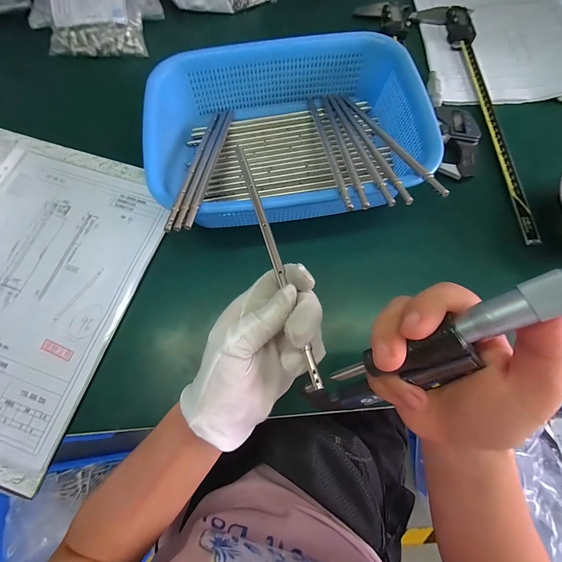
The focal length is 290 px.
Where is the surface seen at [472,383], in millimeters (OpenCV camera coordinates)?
(106, 57, 159)

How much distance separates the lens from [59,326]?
11.60 inches

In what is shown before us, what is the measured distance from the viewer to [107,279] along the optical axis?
0.31 m

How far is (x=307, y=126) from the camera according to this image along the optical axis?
1.189ft

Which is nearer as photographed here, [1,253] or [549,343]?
[549,343]

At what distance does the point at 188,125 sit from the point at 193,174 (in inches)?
5.01

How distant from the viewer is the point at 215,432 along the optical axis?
7.27 inches

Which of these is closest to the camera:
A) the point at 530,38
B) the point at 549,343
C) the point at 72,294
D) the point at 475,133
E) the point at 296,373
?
the point at 549,343

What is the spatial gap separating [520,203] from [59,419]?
0.52m

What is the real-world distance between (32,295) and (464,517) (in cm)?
43.9

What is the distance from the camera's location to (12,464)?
260mm

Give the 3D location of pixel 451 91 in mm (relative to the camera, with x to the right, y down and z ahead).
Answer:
(224, -249, 377)

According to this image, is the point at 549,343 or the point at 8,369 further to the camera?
the point at 8,369

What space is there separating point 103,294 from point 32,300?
0.07 meters

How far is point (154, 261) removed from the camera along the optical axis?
12.81 inches

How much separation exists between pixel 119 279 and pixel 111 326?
5.1 cm

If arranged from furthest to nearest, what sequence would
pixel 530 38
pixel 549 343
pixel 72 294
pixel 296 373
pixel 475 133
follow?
pixel 530 38
pixel 475 133
pixel 72 294
pixel 296 373
pixel 549 343

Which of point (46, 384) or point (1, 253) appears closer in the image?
point (46, 384)

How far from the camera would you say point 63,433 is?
0.874 ft

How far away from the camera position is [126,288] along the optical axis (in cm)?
31.0

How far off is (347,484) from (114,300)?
1.092 ft

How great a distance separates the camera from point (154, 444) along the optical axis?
219mm

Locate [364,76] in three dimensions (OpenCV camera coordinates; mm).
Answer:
(103, -252, 352)
